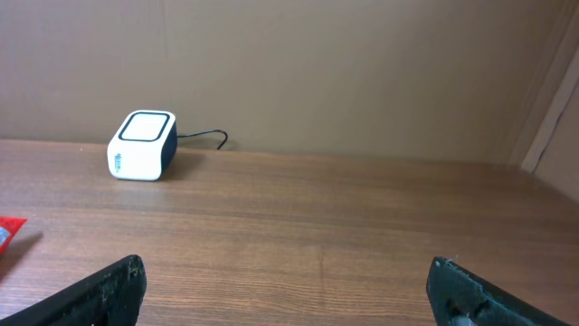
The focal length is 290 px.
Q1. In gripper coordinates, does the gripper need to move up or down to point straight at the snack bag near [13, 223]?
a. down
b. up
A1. a. down

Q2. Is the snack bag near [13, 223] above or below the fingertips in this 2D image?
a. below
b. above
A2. b. above

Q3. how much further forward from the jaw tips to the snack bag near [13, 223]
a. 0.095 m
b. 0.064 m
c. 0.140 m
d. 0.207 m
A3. d. 0.207 m

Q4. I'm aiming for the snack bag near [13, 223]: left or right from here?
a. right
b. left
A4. b. left

